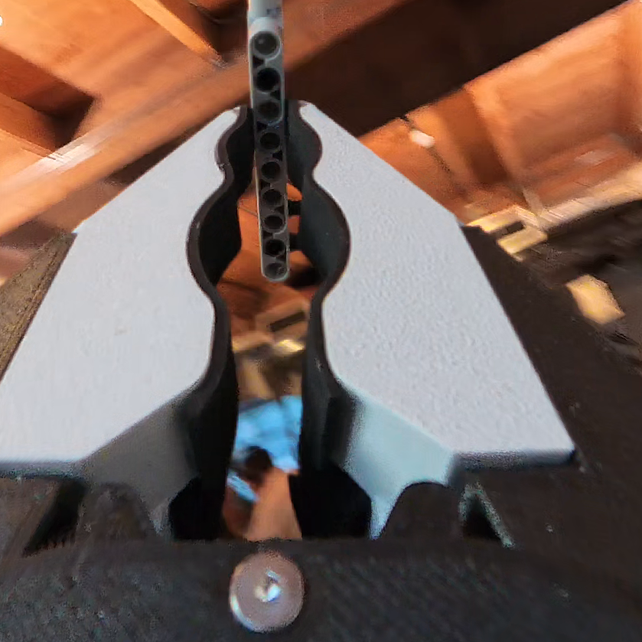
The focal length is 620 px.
Which one's further back, the surface at 226,607 or the surface at 408,84?
surface at 408,84
Range to the surface at 150,320 in millimeters? Number only.
81
what is distance of the surface at 295,628 to the camera
Report lengths in millimeters. Number only.
57
Depth reading at the surface at 451,449 in millimeters? Number only.
71
how far the surface at 154,389 from the surface at 408,84
Report lengths in millimeters. Number only.
3227
What's the camera depth reading for the surface at 463,345 in millimeters? Number only.
81
How far does the surface at 154,389 lie from the point of view of this shot in millimeters? Number only.
74
